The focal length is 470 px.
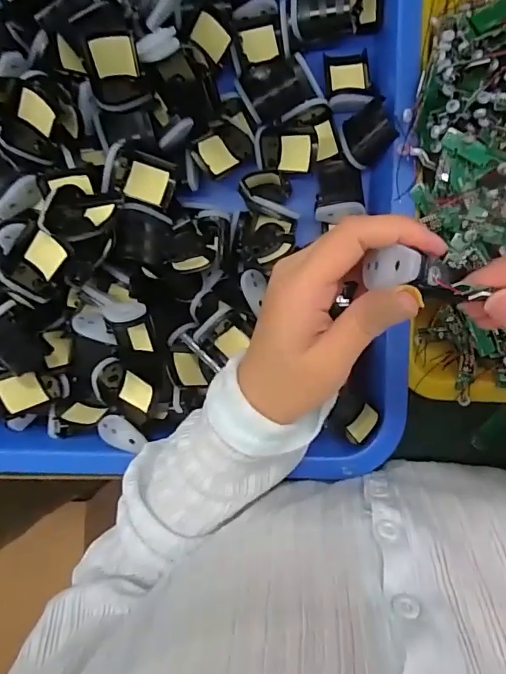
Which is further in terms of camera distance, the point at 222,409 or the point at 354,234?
the point at 222,409

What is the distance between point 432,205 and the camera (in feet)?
1.03

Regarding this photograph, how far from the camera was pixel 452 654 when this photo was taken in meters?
0.18

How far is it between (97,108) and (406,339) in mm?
260

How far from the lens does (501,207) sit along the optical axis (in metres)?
0.30

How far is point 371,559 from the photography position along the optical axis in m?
0.22

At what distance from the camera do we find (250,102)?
33.3 cm

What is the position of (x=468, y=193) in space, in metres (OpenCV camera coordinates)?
(0.152, -0.101, 0.310)

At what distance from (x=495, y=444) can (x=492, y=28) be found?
0.963 ft

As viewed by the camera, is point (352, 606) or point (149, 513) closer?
point (352, 606)

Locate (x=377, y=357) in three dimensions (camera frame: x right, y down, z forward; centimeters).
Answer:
(9.3, 1.4, 33.2)

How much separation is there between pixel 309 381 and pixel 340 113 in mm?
220

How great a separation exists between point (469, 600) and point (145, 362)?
0.777ft

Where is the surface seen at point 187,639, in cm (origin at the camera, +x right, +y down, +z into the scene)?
(-2.7, 13.4, 21.8)

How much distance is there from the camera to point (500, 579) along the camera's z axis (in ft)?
0.66

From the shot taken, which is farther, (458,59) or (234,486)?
(458,59)

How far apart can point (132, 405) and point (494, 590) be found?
0.813 feet

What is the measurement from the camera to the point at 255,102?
33.2cm

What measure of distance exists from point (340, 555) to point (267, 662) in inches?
2.27

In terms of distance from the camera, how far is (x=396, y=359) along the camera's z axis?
1.057ft

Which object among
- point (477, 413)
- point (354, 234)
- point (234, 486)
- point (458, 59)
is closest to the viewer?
point (354, 234)

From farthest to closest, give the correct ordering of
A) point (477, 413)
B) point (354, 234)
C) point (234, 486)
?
1. point (477, 413)
2. point (234, 486)
3. point (354, 234)

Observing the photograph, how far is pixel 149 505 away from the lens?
294 millimetres
